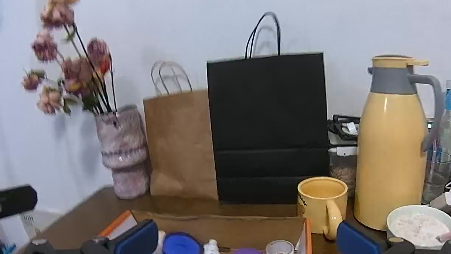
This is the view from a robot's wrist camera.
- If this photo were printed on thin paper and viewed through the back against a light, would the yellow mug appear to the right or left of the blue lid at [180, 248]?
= left
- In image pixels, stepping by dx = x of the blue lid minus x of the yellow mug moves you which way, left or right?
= left
